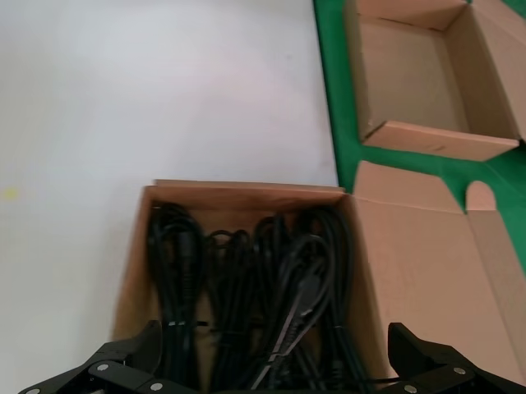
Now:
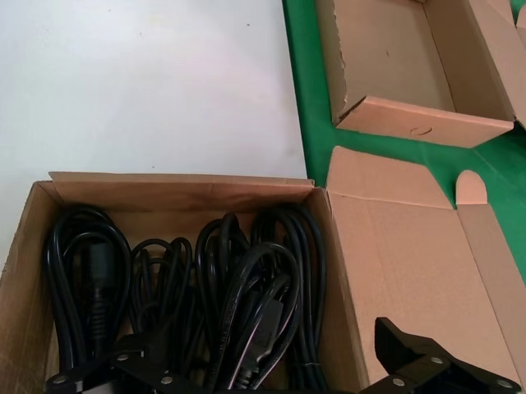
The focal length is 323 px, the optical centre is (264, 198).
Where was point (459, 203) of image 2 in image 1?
[469, 209]
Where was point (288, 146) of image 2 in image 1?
[322, 159]
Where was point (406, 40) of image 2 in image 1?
[426, 66]
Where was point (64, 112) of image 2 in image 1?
[151, 133]
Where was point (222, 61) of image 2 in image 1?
[268, 90]
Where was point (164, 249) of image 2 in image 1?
[229, 238]
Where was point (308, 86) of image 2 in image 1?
[339, 109]
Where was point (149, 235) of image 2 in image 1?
[217, 227]
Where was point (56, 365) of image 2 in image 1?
[155, 318]
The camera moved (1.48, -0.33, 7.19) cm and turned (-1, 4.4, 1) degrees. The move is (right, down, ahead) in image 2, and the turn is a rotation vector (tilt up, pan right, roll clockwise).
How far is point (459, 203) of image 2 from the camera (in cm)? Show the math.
Match in image 1: (469, 209)
Lens distortion: small
With the camera's turn undone = (469, 209) rotated by (1, -4.4, -1) degrees = (436, 200)
Disparity in x = 436 - 459 = -23 px
Pixels from centre = 436 - 264 = 172 px
Depth = (focal length * move right - pixels from centre * move ahead) / disparity = (323 * 1.48 - 172 * 7.19) / (-23) = (478.04 - 1236.68) / (-23) = -758.64 / (-23) = 33.0 cm
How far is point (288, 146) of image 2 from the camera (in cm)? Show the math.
Match in image 1: (322, 159)
Lens distortion: small
With the camera's turn undone = (322, 159) rotated by (1, -4.4, -1) degrees = (296, 153)
Disparity in x = 296 - 288 = 8 px, too small to triangulate
Estimated depth ≈ 31.1 cm
